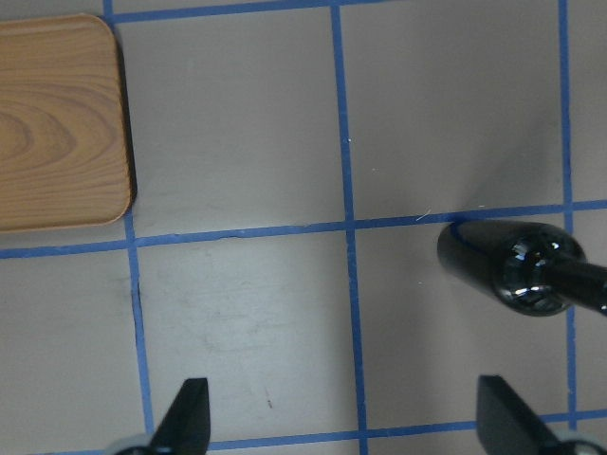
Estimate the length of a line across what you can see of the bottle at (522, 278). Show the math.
Actual size ≈ 7.2 cm
Opposite edges: (522, 222), (522, 312)
Apparent size = 312 - 222 = 90 px
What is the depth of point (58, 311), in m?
0.490
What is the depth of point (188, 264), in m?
0.487
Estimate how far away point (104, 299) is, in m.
0.489
